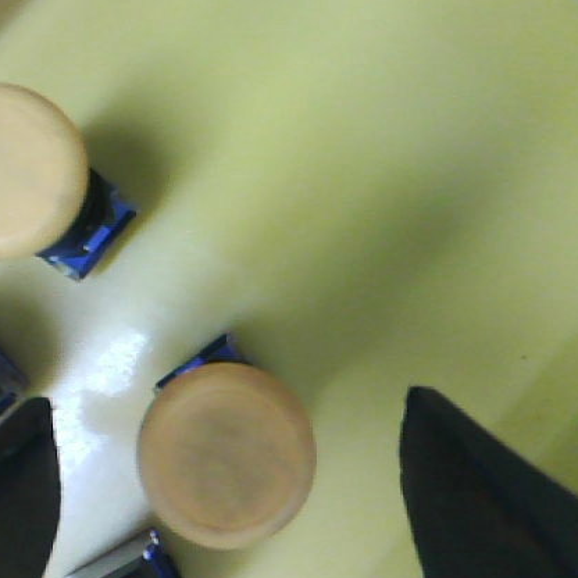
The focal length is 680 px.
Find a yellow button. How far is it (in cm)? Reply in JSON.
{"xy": [225, 441], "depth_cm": 14.0}
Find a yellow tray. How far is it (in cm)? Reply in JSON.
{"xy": [392, 157], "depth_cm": 22.1}
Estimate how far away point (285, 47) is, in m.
0.224
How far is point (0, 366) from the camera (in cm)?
20.7
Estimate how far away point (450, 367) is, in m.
0.217
